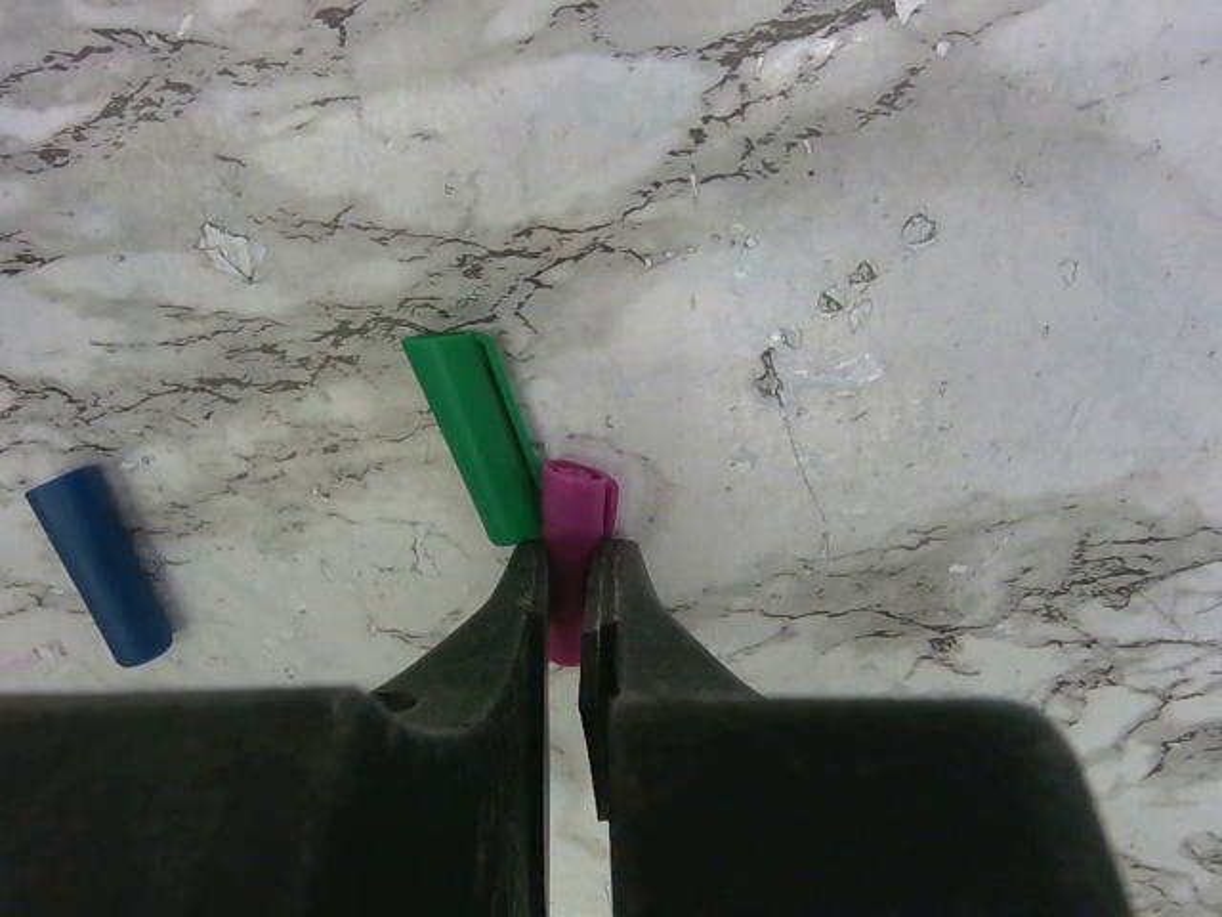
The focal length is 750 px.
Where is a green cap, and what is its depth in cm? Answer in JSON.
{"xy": [461, 371], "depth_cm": 13.1}
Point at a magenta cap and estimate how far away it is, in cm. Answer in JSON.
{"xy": [579, 491], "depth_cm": 13.6}
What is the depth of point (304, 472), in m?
0.15
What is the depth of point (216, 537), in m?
0.15
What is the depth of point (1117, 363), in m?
0.14
